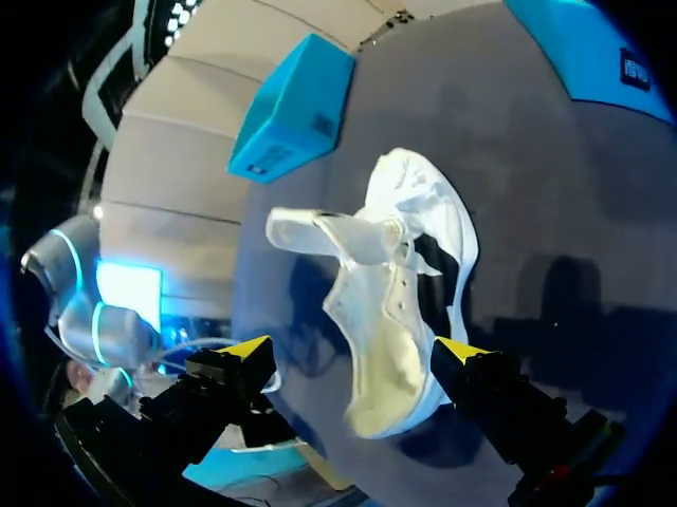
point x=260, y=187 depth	69.3 cm.
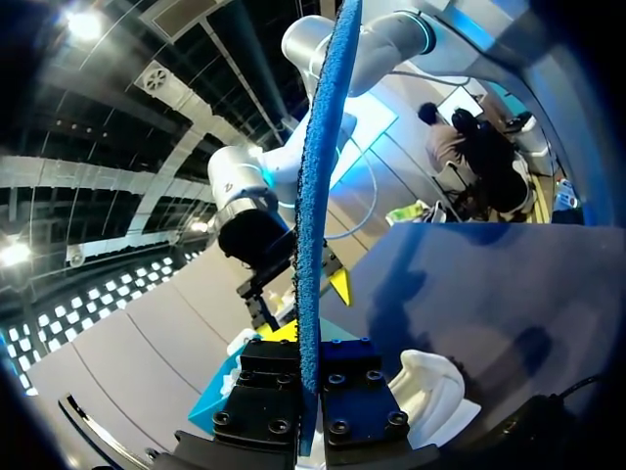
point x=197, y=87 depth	330.1 cm.
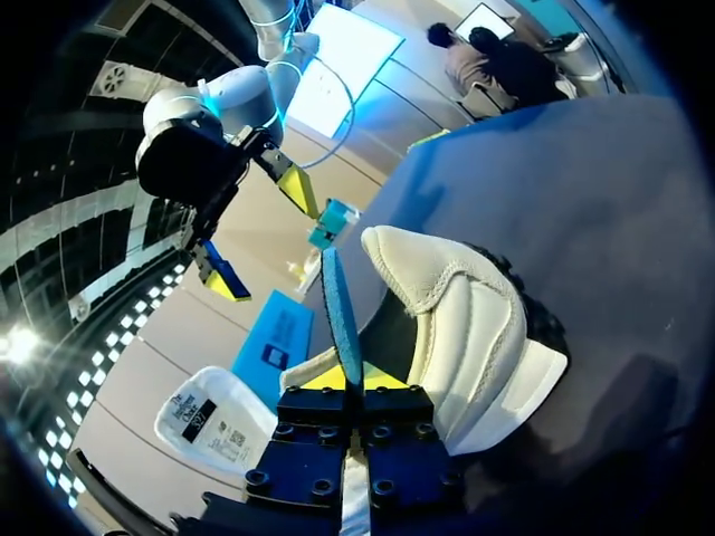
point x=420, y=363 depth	8.3 cm.
